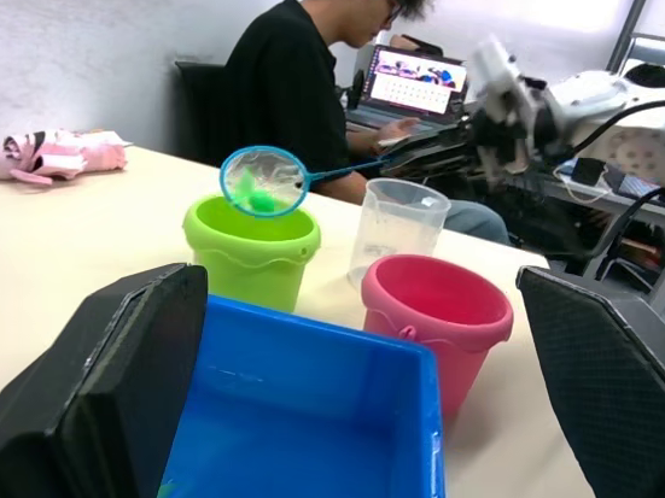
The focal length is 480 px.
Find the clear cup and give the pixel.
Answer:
(397, 223)

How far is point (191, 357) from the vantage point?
0.299 feet

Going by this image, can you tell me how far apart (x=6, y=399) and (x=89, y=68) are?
0.89 m

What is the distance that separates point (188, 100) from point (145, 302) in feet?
3.40

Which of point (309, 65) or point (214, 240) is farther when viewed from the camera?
point (309, 65)

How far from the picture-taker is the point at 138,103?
0.92m

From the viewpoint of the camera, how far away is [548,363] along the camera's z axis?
0.289 feet

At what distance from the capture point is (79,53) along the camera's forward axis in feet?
2.56

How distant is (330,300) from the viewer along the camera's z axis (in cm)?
47.4

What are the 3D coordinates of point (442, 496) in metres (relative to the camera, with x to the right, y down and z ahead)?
(0.048, 0.109, 0.205)

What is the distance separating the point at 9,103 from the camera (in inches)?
27.74

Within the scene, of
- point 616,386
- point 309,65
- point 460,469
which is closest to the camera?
point 616,386

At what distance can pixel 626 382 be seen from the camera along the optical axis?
65 millimetres

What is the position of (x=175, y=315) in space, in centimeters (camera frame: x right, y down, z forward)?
(-2.7, 1.1, 8.0)

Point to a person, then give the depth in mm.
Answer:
(292, 99), 899 mm

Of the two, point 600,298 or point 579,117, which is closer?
point 600,298

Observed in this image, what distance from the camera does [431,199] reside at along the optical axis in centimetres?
46.5

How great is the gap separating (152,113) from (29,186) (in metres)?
0.39

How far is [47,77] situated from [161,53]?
0.25m
